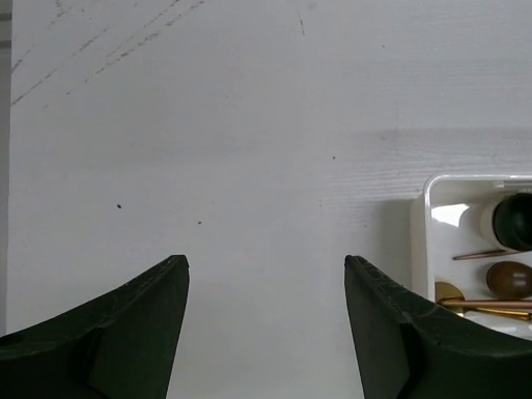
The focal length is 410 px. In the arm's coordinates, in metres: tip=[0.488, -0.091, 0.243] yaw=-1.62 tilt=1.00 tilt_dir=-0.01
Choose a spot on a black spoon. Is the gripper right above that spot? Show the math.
Black spoon: pixel (528, 223)
Where the gripper would land: (286, 264)
Gap right in the picture ~ 0.193 m
Gap up in the picture ~ 0.031 m
Picture right, in the arm's axes = (cos(yaw), sin(yaw)) = (cos(-1.62), sin(-1.62)) = (-0.049, -0.999)
Picture up, in the arm's axes = (-sin(yaw), cos(yaw)) = (0.999, -0.049)
Move = gap right * picture right + gap up * picture up = 0.193 * (-0.049, -0.999) + 0.031 * (0.999, -0.049) = (0.022, -0.194) m
New position = tip + move = (0.488, -0.091) + (0.022, -0.194) = (0.510, -0.285) m
Distance to move = sqrt(0.022**2 + (-0.194)**2) = 0.195 m
Lined up (within 0.02 m)? 0.195 >= 0.02, so no
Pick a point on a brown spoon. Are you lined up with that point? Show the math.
Brown spoon: pixel (509, 280)
Where the gripper would land: (286, 264)
Gap right in the picture ~ 0.188 m
Gap up in the picture ~ -0.015 m
Picture right, in the arm's axes = (cos(yaw), sin(yaw)) = (cos(-1.62), sin(-1.62)) = (-0.049, -0.999)
Picture up, in the arm's axes = (-sin(yaw), cos(yaw)) = (0.999, -0.049)
Move = gap right * picture right + gap up * picture up = 0.188 * (-0.049, -0.999) + (-0.015) * (0.999, -0.049) = (-0.024, -0.187) m
New position = tip + move = (0.488, -0.091) + (-0.024, -0.187) = (0.464, -0.278) m
Distance to move = sqrt((-0.024)**2 + (-0.187)**2) = 0.189 m
Lined up (within 0.02 m)? 0.189 >= 0.02, so no
